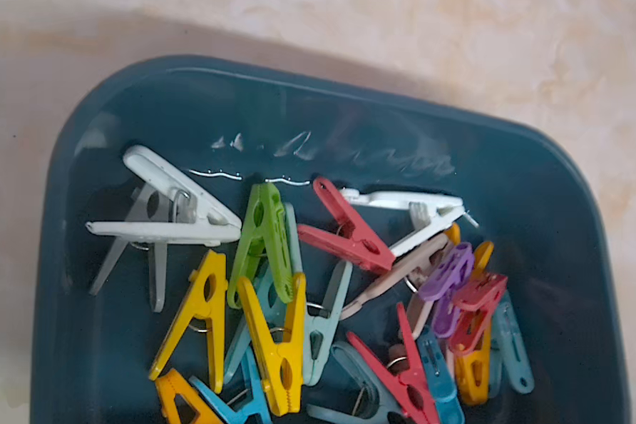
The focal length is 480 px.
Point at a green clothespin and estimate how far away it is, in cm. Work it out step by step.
Position in the image: (263, 240)
Edge pixels: (237, 245), (289, 245)
Apparent span = 289 - 237 = 52 px
Real span ~ 2.3 cm
Depth = focal length * real span / apparent span = 480 * 2.3 / 52 = 21.2 cm
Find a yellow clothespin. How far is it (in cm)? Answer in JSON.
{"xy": [202, 305], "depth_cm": 20.0}
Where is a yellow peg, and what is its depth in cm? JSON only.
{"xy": [277, 356], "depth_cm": 19.7}
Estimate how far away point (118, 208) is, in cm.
19.7
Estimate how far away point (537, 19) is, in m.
0.351
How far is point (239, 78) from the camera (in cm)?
16.8
